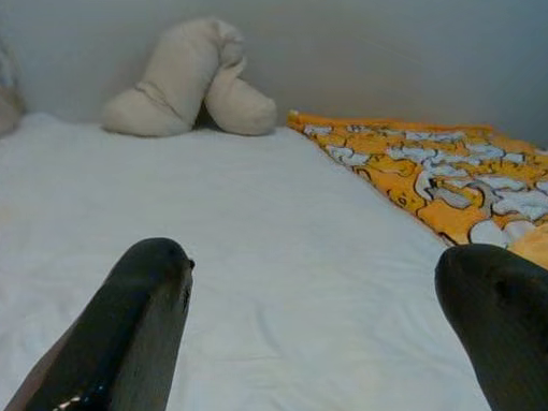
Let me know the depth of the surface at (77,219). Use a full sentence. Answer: The depth of the surface at (77,219) is 25.3 inches.
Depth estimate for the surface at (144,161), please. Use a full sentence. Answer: The surface at (144,161) is at a depth of 36.1 inches.
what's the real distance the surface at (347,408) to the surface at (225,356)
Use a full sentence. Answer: Measured point to point, the surface at (347,408) and the surface at (225,356) are 4.6 inches apart.
